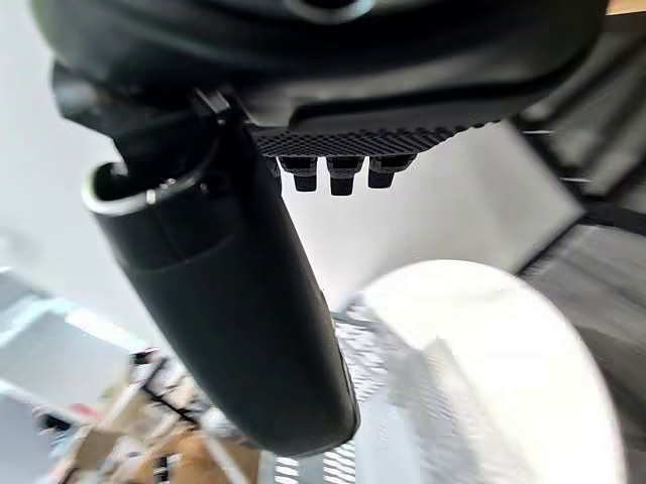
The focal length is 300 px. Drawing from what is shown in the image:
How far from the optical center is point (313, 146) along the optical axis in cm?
7.2

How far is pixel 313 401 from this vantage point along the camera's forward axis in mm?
76

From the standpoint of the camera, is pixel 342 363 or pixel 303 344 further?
pixel 342 363

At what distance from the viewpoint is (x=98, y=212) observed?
5.0 centimetres

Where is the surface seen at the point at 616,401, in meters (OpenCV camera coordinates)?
(0.612, 0.314, 0.622)

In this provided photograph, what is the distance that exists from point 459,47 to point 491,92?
0.033ft

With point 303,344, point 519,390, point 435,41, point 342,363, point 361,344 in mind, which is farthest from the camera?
point 361,344

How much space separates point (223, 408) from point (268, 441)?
0.016m

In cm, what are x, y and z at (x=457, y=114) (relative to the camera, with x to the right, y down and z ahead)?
(2.4, -2.4, 5.3)

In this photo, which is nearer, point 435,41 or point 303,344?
point 435,41

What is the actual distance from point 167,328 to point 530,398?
50.7 cm

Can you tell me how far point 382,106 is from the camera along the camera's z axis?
0.052 metres

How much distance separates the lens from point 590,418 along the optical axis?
347 millimetres

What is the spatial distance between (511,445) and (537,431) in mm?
40

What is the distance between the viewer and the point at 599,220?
0.876 metres

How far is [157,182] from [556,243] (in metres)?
1.184

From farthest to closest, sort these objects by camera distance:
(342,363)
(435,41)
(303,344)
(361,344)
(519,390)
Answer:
(361,344)
(519,390)
(342,363)
(303,344)
(435,41)

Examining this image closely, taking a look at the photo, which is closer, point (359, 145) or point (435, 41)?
point (435, 41)

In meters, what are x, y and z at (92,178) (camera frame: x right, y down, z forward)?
(-0.039, -0.012, 0.052)

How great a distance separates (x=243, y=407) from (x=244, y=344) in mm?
19

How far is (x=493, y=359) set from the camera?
490 mm

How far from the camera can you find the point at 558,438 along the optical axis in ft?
1.189

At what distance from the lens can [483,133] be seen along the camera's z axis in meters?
0.840
